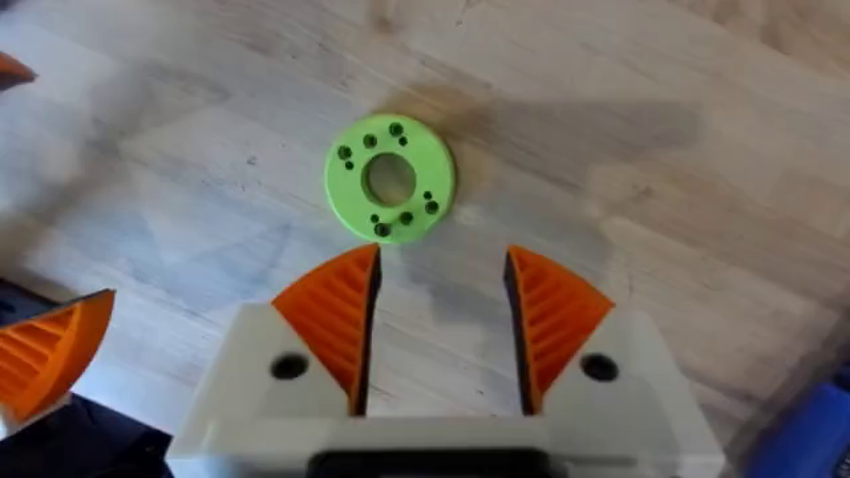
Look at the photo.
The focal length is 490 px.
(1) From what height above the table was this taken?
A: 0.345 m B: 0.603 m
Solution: A
